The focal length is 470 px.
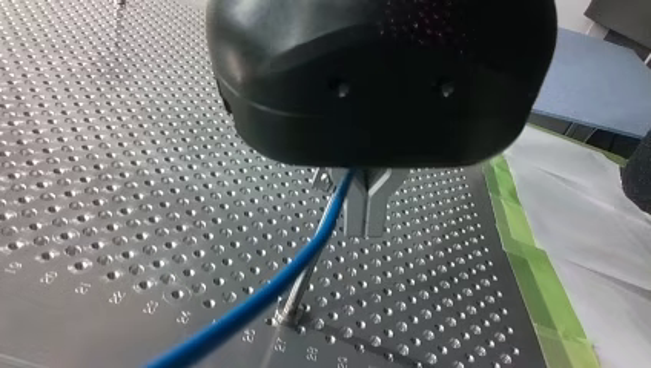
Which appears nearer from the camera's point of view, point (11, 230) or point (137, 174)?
point (11, 230)

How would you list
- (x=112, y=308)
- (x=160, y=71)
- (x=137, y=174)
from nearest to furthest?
(x=112, y=308) < (x=137, y=174) < (x=160, y=71)

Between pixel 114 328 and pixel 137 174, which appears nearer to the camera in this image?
pixel 114 328

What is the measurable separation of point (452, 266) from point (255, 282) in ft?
0.601

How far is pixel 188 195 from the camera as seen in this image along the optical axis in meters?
0.370

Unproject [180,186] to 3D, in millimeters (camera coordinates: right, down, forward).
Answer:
(-121, -10, 377)

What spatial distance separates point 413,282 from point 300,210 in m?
0.112

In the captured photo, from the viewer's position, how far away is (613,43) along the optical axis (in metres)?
1.233

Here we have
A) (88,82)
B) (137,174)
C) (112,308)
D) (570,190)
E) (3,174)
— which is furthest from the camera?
(570,190)

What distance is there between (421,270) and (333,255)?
7.7cm

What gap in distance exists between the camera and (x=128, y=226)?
1.064 ft

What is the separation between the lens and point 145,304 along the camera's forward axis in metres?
0.276

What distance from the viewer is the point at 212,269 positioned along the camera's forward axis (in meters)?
0.318

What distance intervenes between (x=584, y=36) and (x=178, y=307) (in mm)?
1300

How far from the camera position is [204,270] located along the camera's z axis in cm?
31.5

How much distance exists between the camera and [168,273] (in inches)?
11.83

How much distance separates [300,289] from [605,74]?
1067 millimetres

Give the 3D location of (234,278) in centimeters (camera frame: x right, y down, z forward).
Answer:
(-6.6, 5.4, 31.8)

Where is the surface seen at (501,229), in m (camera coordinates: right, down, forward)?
(0.178, 0.032, 0.489)

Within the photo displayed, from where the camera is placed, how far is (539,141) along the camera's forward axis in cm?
78.9

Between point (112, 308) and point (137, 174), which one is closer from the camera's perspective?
point (112, 308)

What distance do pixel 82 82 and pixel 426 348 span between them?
1.322ft

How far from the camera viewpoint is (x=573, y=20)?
51.01 inches
